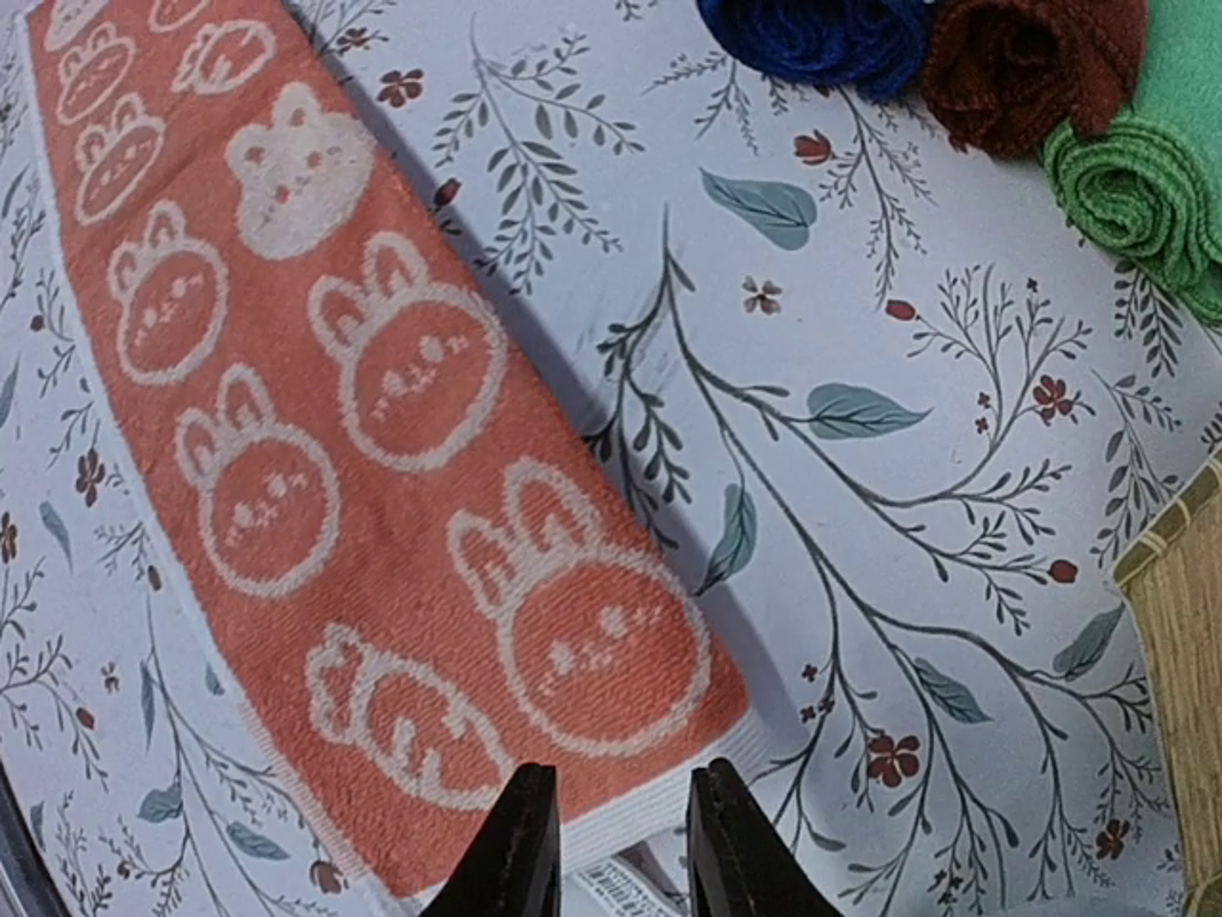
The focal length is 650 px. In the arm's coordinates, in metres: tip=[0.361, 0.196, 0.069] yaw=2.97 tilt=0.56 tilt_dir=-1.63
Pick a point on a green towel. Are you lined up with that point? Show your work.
Green towel: at (1138, 190)
Spot straight below the gripper: (635, 714)
Offset right in the image ~ 0.137 m
Offset up in the image ~ 0.122 m
Image right, in the arm's axes = (cos(yaw), sin(yaw)) = (cos(2.97), sin(2.97)) = (-0.985, 0.171)
Image up, in the arm's axes = (-sin(yaw), cos(yaw)) = (-0.171, -0.985)
Move = offset right * image right + offset up * image up = 0.137 * (-0.985, 0.171) + 0.122 * (-0.171, -0.985) = (-0.156, -0.097) m
New position = tip + move = (0.361, 0.196) + (-0.156, -0.097) = (0.205, 0.099) m
Distance to move = sqrt((-0.156)**2 + (-0.097)**2) = 0.184 m
Lined up (within 0.02 m)? 0.184 >= 0.02, so no
